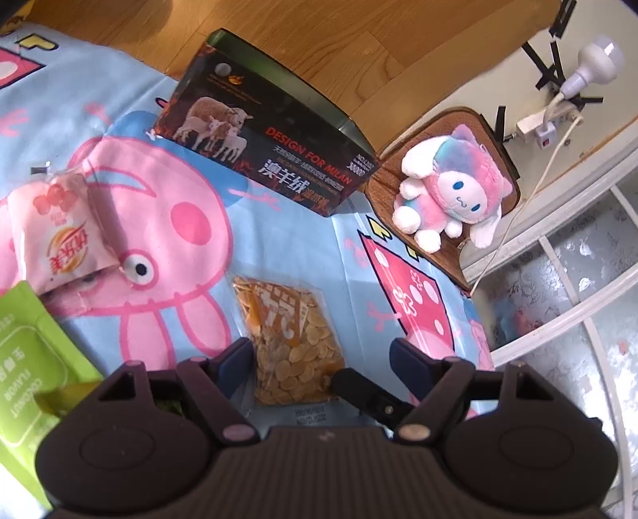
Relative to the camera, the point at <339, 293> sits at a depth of 25.0 centimeters.
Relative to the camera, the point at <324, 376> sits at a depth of 16.7 centimeters.
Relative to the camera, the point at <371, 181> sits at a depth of 49.1 centimeters.
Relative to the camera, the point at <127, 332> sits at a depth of 11.2 centimeters.
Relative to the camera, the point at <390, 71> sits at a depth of 34.6 centimeters.
